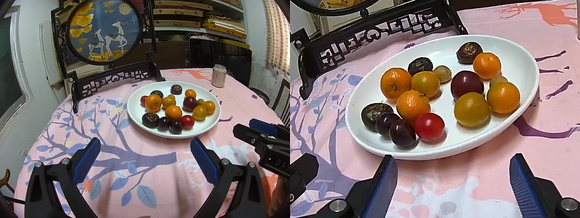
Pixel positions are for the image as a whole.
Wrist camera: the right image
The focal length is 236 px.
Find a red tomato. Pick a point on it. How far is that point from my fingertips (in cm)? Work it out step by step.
Where the fingertips would meet: pixel (457, 164), depth: about 12.9 cm
Red tomato: pixel (428, 127), depth: about 23.9 cm
Ahead = object depth - fingertip depth = 23.9 - 12.9 = 11.0 cm
Right of the fingertips: about -2.8 cm
Down from the fingertips: about -0.8 cm
Total distance = sqrt(ahead^2 + right^2 + down^2) = sqrt(11.0^2 + (-2.8)^2 + (-0.8)^2) = 11.4 cm
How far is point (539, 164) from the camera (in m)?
0.207
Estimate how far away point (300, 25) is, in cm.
123.2
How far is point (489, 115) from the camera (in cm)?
26.1
